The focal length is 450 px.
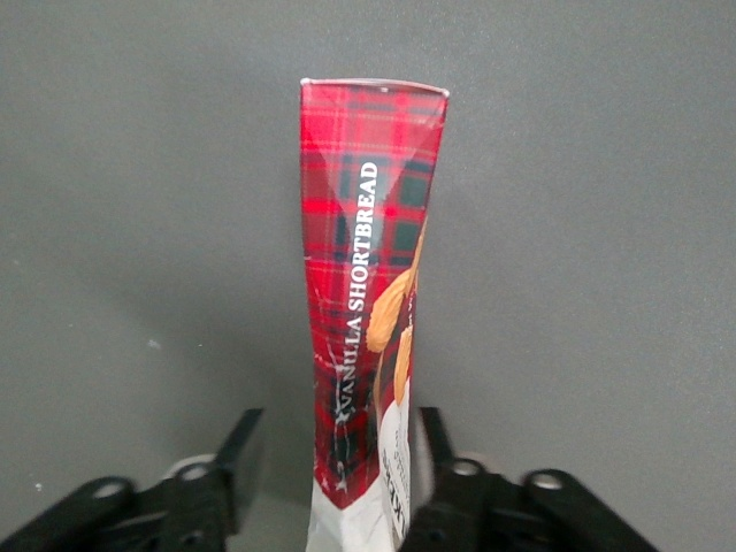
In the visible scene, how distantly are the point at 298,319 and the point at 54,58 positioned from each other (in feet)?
0.58

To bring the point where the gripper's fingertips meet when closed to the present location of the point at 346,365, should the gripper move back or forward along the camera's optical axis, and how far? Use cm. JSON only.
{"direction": "back", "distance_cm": 3.6}

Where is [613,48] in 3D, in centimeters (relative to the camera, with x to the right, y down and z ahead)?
(11.7, -11.3, 21.5)

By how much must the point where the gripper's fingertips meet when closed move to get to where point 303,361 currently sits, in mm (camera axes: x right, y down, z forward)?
(-25, -9, 80)

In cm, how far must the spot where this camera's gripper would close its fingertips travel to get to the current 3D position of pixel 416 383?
8.9

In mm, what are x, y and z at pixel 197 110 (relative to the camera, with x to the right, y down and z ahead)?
(-88, -86, 223)

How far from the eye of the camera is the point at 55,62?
0.724 ft

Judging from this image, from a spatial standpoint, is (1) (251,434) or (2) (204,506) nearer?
(2) (204,506)

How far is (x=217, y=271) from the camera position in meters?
0.24

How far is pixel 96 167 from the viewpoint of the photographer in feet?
0.75

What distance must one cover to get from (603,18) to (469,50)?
2.55 inches

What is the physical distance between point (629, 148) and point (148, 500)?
0.812 ft

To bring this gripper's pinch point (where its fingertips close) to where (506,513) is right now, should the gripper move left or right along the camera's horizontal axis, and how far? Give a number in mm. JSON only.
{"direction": "right", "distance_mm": 43}

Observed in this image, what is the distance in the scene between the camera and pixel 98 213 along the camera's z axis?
0.763 ft

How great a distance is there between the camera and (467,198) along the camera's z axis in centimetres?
22.8

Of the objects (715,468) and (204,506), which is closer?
(204,506)

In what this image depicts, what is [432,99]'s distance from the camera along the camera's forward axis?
0.12 metres

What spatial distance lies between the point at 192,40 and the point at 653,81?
0.744ft

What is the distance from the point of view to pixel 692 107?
0.716ft

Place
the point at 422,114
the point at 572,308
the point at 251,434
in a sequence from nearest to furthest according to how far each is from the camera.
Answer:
1. the point at 422,114
2. the point at 251,434
3. the point at 572,308

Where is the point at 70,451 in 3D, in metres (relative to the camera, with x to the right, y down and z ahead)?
(-0.174, 0.098, 0.256)

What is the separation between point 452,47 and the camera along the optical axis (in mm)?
216

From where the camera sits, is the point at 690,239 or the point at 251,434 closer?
the point at 251,434

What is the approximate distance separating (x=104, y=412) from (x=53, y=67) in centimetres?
18.3

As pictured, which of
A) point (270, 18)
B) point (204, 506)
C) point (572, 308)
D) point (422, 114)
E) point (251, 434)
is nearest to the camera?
point (204, 506)

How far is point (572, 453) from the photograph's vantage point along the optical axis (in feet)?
0.82

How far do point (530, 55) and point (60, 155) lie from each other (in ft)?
0.80
